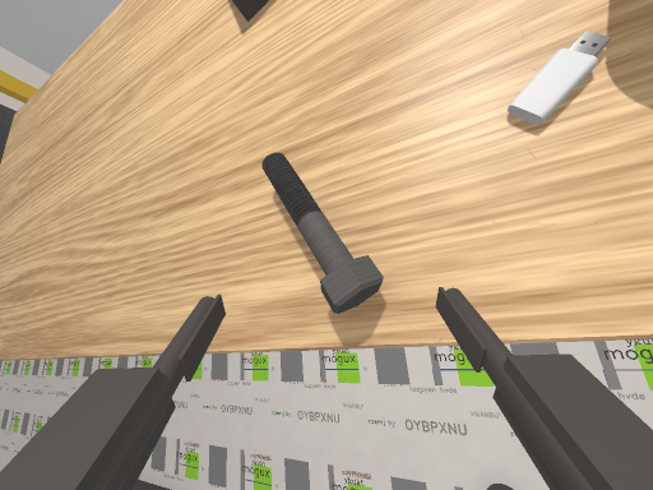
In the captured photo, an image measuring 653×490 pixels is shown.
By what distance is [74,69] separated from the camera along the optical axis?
0.524 metres

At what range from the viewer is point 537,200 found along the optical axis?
0.129 meters

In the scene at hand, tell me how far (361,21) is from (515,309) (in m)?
0.233

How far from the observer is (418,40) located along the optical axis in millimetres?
178

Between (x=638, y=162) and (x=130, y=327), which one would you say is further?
(x=130, y=327)

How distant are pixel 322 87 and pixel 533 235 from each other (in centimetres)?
18.2

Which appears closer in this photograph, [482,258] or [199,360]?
[199,360]

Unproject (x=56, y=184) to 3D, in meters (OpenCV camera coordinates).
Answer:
(-0.459, -0.103, 0.439)

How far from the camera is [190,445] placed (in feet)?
3.741

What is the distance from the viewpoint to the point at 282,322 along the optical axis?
183 millimetres

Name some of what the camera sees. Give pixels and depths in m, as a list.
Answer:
- plug (557, 78): 0.129 m
- bolt (323, 240): 0.152 m

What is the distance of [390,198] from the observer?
0.540 ft

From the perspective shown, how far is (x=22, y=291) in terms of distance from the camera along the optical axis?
0.413 metres

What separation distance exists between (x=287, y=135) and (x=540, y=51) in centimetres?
16.9

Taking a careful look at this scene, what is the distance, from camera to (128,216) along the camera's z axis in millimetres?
309

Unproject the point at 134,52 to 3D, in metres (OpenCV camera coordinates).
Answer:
(-0.298, -0.298, 0.401)

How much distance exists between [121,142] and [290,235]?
33.2 centimetres

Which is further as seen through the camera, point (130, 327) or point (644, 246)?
point (130, 327)
